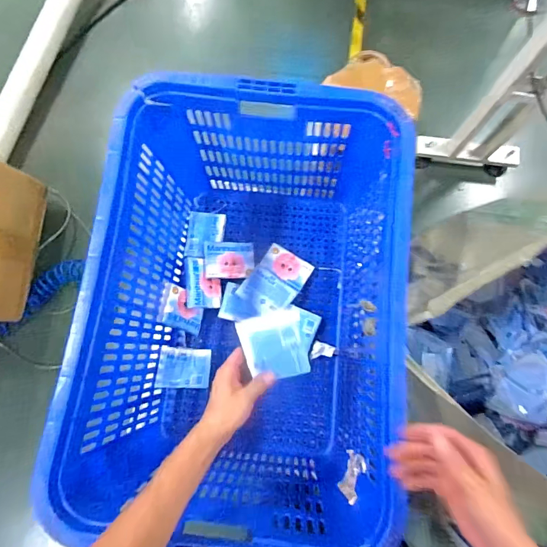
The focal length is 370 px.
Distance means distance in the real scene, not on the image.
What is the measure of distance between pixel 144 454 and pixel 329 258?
616 millimetres

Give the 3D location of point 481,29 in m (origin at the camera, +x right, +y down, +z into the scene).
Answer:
(1.238, -1.450, 2.146)

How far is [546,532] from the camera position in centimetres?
58.3

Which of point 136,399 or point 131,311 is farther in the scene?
point 136,399

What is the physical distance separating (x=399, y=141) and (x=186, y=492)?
0.610 metres

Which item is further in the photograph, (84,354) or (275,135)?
(275,135)

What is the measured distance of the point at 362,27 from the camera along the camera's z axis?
83.98 inches

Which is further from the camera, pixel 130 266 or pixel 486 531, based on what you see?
pixel 130 266

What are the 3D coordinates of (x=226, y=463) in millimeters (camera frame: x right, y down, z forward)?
(-99, 400, 806)

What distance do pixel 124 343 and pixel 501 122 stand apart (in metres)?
1.652

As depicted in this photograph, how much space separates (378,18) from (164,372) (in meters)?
2.289

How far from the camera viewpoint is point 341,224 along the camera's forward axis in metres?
0.972

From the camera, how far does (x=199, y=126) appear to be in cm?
77.6

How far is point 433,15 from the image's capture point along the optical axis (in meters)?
2.140

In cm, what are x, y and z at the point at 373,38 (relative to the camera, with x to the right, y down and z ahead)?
(57.8, -136.3, 211.0)

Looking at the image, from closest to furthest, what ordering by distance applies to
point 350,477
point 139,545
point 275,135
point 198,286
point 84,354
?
point 139,545 → point 84,354 → point 350,477 → point 275,135 → point 198,286

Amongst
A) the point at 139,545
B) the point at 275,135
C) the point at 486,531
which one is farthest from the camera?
the point at 275,135

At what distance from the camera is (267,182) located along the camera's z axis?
95.4 centimetres

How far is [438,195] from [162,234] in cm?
147.2

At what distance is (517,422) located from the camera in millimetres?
746

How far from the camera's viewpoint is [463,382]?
79.4cm

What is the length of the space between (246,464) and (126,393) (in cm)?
29.7

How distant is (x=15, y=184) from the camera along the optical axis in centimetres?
148.8
